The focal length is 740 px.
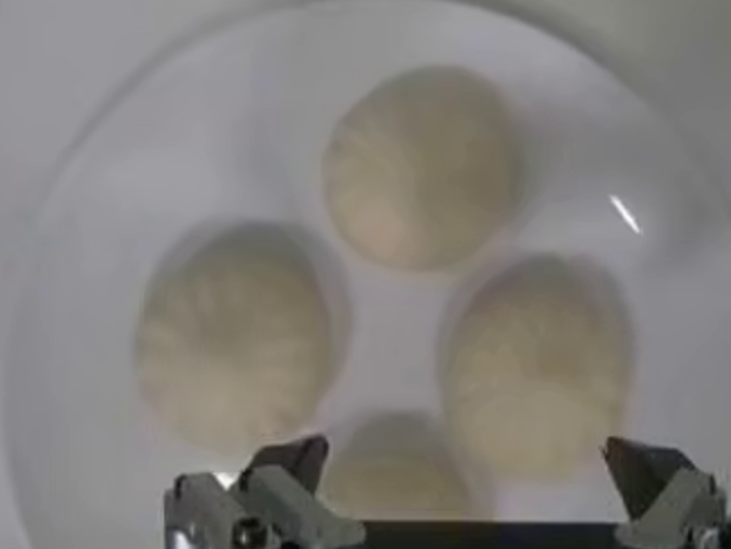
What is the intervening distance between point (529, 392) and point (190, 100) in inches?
7.37

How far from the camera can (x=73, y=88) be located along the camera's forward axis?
321mm

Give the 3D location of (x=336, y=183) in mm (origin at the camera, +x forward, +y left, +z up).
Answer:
(312, 11, 38)

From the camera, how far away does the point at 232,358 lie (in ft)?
1.017

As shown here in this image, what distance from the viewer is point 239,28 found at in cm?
30.7

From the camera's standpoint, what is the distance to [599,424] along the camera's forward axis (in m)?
0.302

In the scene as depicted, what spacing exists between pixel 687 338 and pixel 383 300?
0.415ft

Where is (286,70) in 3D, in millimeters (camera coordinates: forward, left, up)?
(309, 32, 84)

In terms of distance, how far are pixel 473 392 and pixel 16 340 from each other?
189 millimetres

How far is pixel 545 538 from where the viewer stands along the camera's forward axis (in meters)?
0.157

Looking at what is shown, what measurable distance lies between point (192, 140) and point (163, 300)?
0.220 feet

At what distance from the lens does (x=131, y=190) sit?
314mm

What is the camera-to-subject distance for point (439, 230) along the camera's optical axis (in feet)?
1.017

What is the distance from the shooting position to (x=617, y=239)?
299 millimetres

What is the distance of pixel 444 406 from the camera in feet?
1.010

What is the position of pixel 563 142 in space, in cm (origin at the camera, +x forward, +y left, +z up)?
(29.9, -8.2, 5.4)

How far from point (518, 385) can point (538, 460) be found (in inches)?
1.27

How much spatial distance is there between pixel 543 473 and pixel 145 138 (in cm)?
21.7
